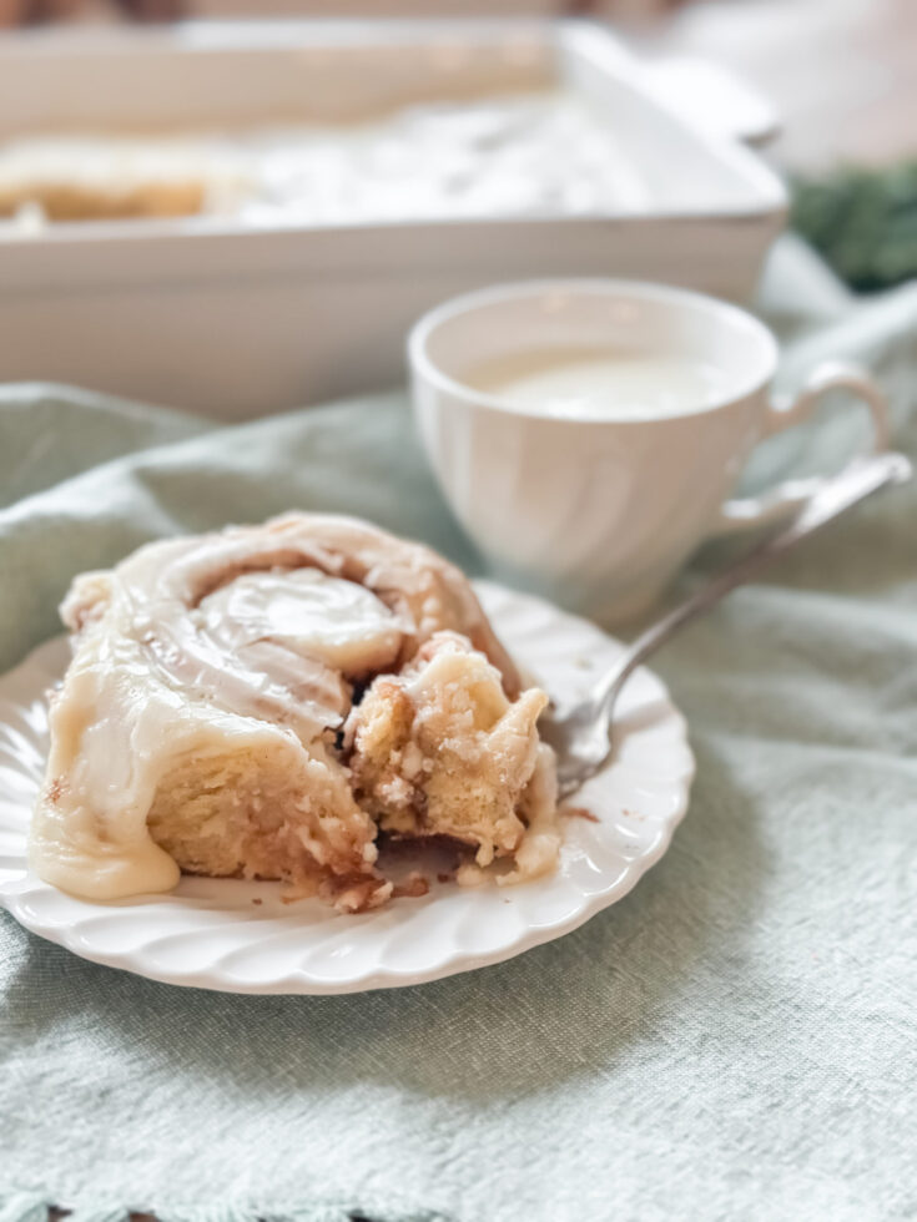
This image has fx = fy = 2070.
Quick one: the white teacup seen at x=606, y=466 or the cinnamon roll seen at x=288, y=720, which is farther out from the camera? The white teacup.
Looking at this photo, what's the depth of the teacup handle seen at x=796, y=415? Approximately 50.0 centimeters.
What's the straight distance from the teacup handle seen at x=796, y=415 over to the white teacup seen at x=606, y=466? Approximately 5.7 centimeters.
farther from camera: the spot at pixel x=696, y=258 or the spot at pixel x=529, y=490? The spot at pixel x=696, y=258.
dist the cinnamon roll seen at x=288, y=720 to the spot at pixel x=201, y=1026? Approximately 5.9 centimeters.
